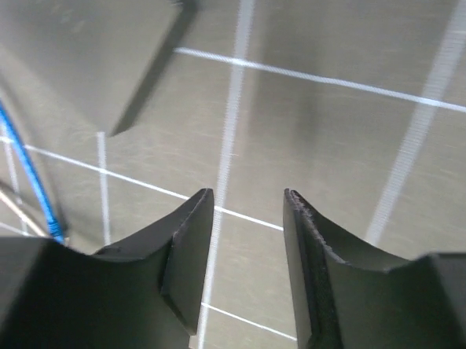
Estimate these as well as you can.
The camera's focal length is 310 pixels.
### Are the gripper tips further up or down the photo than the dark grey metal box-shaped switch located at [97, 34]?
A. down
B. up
A

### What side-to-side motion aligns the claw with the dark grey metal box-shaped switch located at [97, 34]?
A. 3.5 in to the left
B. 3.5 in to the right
A

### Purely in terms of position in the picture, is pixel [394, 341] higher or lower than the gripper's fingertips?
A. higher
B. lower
B

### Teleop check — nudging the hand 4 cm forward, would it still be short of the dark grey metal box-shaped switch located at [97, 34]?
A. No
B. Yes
B

